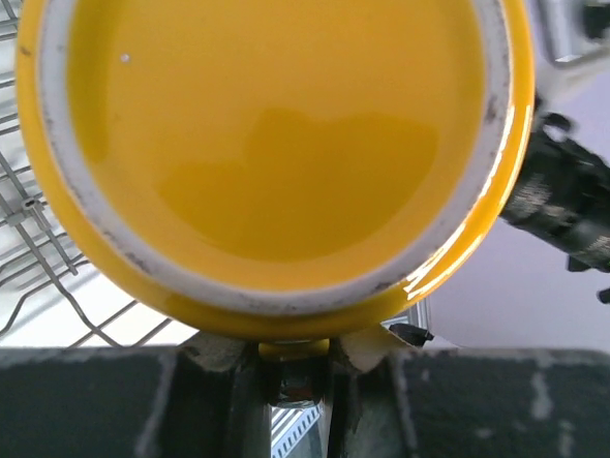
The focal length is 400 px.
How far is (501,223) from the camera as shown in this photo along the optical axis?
0.746m

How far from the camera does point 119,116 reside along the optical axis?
0.080m

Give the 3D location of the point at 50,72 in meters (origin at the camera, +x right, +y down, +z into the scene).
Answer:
(-0.047, -0.029, 0.073)

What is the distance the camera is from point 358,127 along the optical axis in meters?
0.078

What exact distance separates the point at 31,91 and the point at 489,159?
8.5cm

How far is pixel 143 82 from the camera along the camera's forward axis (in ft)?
0.262

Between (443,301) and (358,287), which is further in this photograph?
(443,301)

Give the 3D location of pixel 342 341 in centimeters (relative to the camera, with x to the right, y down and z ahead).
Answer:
(0.7, 2.2, 8.0)

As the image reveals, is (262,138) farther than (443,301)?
No

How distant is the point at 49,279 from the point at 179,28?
318 millimetres

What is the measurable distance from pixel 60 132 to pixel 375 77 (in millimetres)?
60

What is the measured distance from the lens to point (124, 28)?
7.9cm

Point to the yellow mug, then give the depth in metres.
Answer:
[278, 130], 0.079 metres

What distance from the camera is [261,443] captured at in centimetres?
7.6

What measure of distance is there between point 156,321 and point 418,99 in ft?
1.284

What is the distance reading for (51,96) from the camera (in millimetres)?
73

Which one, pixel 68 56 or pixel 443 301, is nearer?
pixel 68 56

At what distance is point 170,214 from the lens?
79 mm
